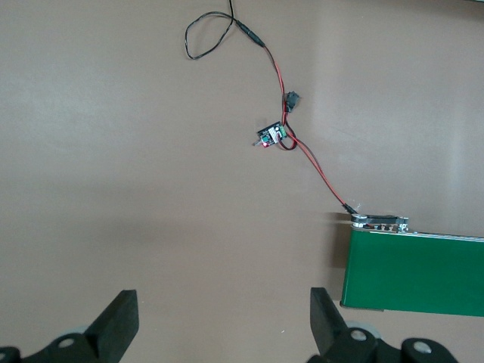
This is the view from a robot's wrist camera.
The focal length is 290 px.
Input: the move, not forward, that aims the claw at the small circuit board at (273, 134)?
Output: Slide 6.6 cm right and 12.5 cm up.
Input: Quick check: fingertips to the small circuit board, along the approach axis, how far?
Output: Around 41.9 cm to go.
